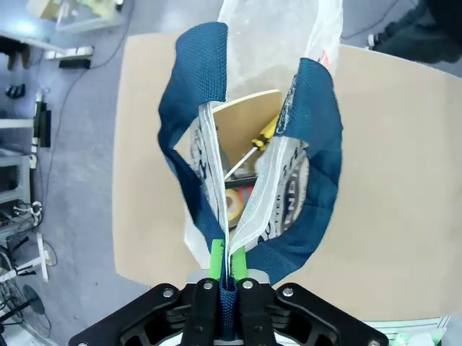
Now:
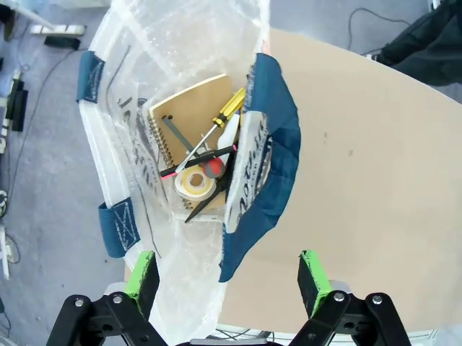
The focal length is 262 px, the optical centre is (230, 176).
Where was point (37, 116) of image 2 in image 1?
[62, 132]
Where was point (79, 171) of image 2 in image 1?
[103, 177]
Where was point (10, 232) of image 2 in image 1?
[47, 238]
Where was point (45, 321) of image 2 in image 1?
[83, 318]
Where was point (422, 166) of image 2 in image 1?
[373, 136]
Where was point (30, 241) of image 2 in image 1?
[65, 244]
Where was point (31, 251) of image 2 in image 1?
[66, 254]
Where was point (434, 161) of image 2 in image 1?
[388, 128]
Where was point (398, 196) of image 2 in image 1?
[345, 169]
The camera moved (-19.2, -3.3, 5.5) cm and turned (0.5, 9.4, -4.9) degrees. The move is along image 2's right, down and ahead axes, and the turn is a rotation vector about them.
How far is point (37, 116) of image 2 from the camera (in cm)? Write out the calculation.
Same point in image 1: (62, 132)
Lens distortion: too large to triangulate
Depth by eye ≈ 137.9 cm
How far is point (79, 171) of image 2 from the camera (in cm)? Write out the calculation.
Same point in image 1: (103, 177)
Lens distortion: too large to triangulate
Depth by eye ≈ 139.8 cm
